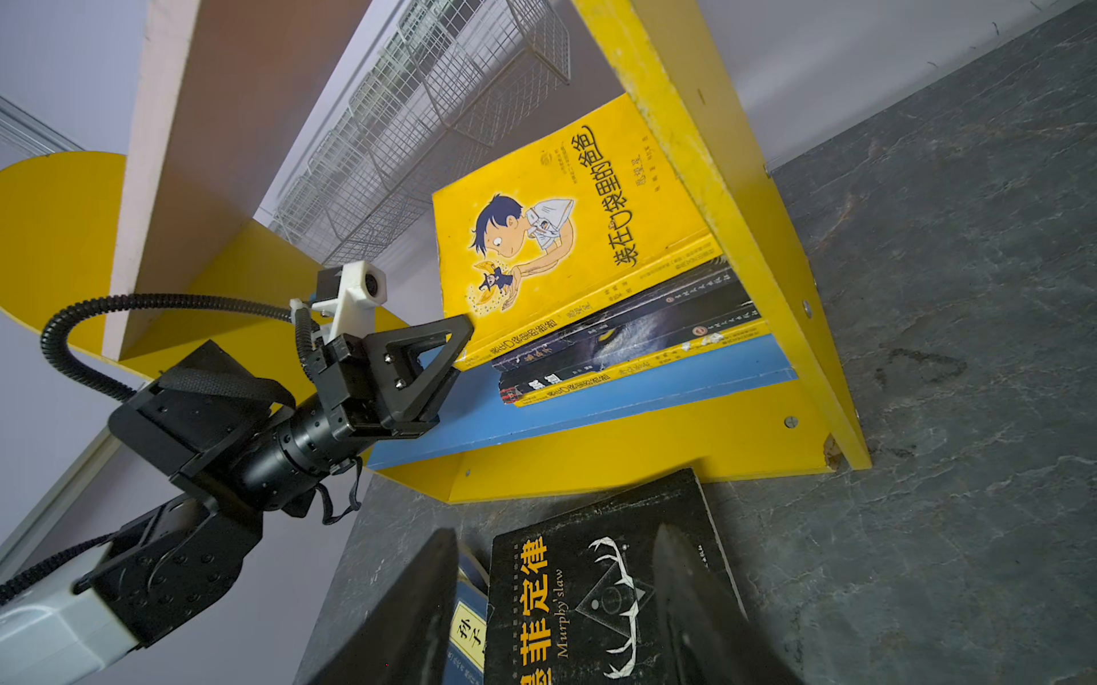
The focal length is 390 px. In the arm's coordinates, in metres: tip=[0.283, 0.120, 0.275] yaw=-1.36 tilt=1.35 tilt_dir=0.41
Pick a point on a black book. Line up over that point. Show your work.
Black book: at (593, 592)
Going straight down, the gripper lands at: (836, 674)
Gap right in the image ~ -0.133 m
Gap up in the image ~ 0.052 m
Image right, in the arm's axes = (cos(yaw), sin(yaw)) = (cos(-1.36), sin(-1.36)) = (0.209, -0.978)
Image up, in the arm's axes = (-sin(yaw), cos(yaw)) = (0.978, 0.209)
Move = gap right * image right + gap up * image up = -0.133 * (0.209, -0.978) + 0.052 * (0.978, 0.209) = (0.023, 0.141) m
Target = tip + move = (0.283, 0.120) + (0.023, 0.141) = (0.306, 0.261) m
Distance to move = sqrt(0.023**2 + 0.141**2) = 0.143 m
Lined up before moving (within 0.02 m)? 0.143 >= 0.02, so no
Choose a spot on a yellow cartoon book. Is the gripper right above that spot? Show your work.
Yellow cartoon book: at (570, 232)
Going straight down, the gripper lands at: (836, 674)
Gap right in the image ~ -0.005 m
Gap up in the image ~ 0.185 m
Image right, in the arm's axes = (cos(yaw), sin(yaw)) = (cos(-1.36), sin(-1.36)) = (0.209, -0.978)
Image up, in the arm's axes = (-sin(yaw), cos(yaw)) = (0.978, 0.209)
Move = gap right * image right + gap up * image up = -0.005 * (0.209, -0.978) + 0.185 * (0.978, 0.209) = (0.180, 0.044) m
Target = tip + move = (0.283, 0.120) + (0.180, 0.044) = (0.463, 0.164) m
Distance to move = sqrt(0.180**2 + 0.044**2) = 0.185 m
Lined up (within 0.02 m)? 0.185 >= 0.02, so no
